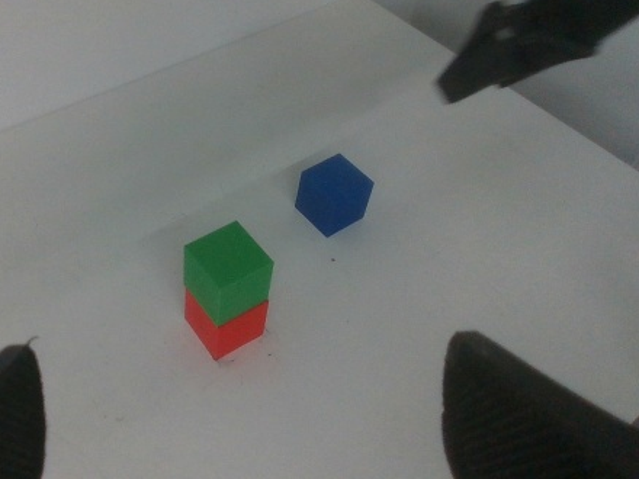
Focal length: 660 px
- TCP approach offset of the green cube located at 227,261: 13 inches
